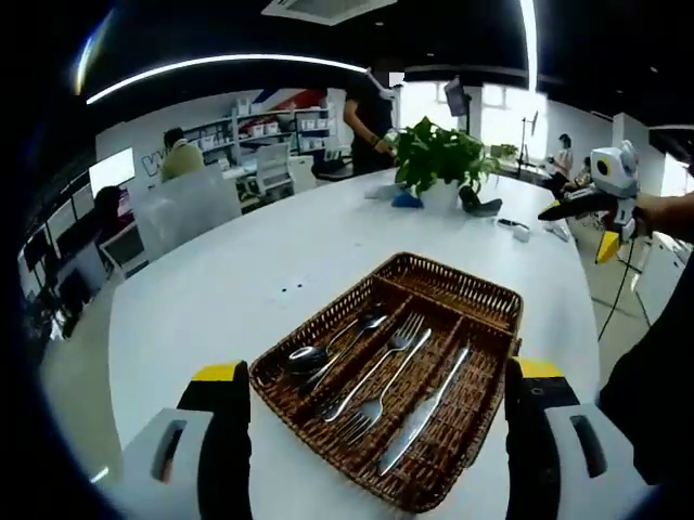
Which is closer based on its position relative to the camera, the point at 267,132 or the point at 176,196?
the point at 176,196

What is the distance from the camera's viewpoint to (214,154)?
3735mm

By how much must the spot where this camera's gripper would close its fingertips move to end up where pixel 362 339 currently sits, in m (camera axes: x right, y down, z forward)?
(-0.004, 0.058, 0.201)

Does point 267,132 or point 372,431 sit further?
point 267,132

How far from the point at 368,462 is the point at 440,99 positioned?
5.830 metres

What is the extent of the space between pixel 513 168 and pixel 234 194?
362.8 cm

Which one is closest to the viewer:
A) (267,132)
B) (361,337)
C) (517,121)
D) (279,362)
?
(279,362)

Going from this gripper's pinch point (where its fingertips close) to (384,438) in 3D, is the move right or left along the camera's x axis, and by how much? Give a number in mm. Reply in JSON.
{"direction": "right", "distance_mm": 21}

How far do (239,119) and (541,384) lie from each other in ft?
18.444

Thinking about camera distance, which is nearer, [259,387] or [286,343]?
[259,387]

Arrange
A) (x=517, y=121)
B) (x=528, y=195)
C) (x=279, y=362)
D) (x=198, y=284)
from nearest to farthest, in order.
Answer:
(x=279, y=362)
(x=198, y=284)
(x=528, y=195)
(x=517, y=121)

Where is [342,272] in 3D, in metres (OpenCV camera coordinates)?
(-0.053, 0.013, 0.481)

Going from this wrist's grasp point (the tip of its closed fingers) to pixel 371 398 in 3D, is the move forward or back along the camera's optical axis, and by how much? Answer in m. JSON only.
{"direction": "forward", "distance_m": 0.123}

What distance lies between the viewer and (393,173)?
139.6 cm

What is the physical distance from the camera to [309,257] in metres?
0.539

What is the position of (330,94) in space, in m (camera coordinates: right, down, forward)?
(-0.930, -4.319, 4.509)

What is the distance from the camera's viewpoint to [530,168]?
2215 millimetres

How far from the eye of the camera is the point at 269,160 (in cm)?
226.9

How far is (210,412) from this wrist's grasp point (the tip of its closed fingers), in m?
0.088

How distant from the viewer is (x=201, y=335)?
32.2 cm

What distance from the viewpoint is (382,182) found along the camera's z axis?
1.176 meters

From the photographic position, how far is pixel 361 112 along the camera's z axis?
4.179 feet

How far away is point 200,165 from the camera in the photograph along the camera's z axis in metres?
1.549

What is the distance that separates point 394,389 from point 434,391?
5.1 centimetres

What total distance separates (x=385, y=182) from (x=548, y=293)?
985 millimetres

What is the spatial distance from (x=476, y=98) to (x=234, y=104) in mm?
5312

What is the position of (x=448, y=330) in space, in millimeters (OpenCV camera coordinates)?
(125, 99, 326)
